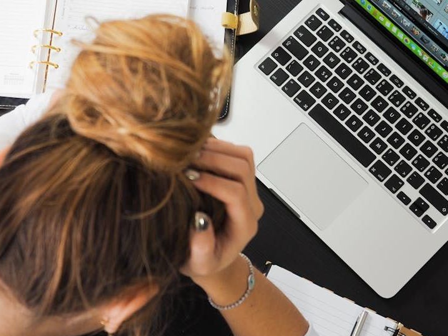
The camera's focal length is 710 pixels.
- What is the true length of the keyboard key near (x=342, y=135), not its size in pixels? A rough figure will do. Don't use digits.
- Ninety millimetres.
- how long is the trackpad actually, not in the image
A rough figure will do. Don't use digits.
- One hundred three millimetres.
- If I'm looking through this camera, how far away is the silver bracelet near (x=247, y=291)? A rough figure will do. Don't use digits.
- Seven hundred two millimetres.
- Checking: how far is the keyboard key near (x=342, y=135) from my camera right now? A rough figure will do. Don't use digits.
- Eight hundred millimetres.
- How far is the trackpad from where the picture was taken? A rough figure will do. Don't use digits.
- Eight hundred millimetres.
